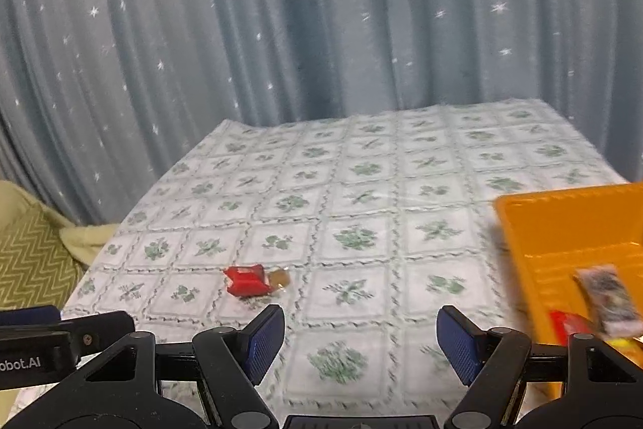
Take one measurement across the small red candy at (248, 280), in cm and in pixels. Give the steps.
Real span: about 4.2 cm
Endpoints: (228, 282), (266, 279)
Apparent span = sqrt((266 - 228)^2 + (282 - 279)^2) = 38 px
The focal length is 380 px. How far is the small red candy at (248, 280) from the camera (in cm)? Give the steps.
Depth = focal length * real span / apparent span = 380 * 4.2 / 38 = 42.0 cm
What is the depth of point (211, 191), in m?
0.63
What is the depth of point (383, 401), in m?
0.28
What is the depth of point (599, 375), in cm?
7.0
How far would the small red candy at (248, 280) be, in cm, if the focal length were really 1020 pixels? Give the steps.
Depth = focal length * real span / apparent span = 1020 * 4.2 / 38 = 112.7 cm
